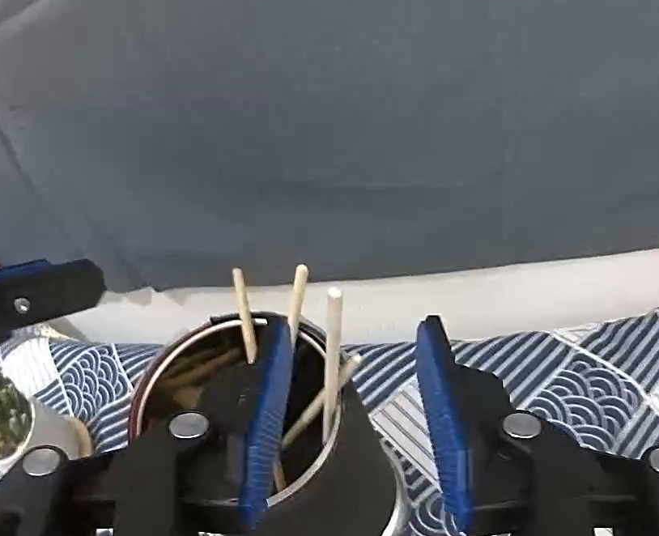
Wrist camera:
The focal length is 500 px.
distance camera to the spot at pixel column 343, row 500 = 8 in
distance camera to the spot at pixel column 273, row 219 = 15 in
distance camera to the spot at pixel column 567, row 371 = 13 in
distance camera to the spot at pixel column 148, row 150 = 14 in
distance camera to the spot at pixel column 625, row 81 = 10 in
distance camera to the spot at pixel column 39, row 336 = 20 in
